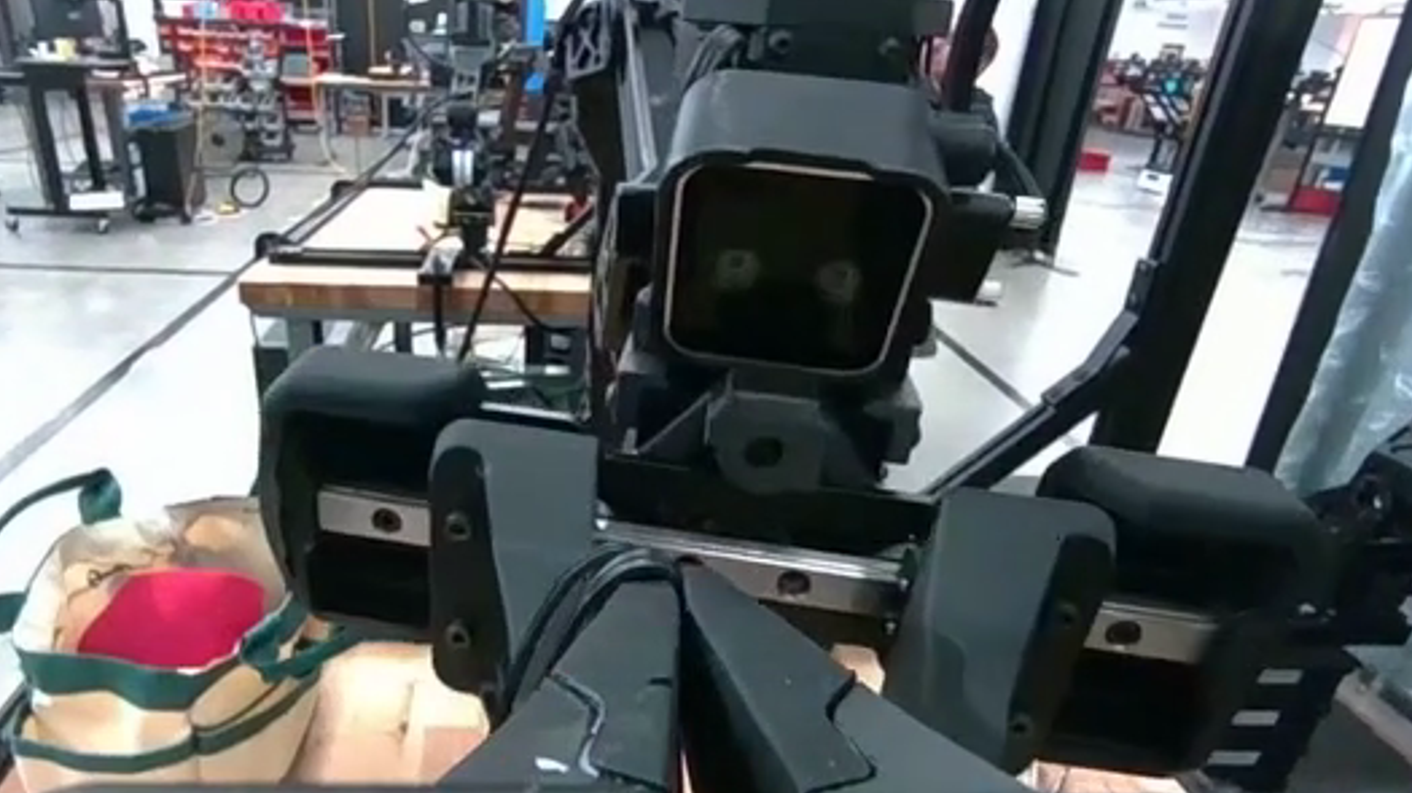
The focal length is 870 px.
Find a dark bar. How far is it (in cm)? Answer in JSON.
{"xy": [1182, 294], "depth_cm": 56.1}
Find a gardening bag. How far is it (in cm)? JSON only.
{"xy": [176, 678], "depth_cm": 38.8}
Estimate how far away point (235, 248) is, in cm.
506.8
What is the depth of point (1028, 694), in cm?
13.0
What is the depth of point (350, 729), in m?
0.561
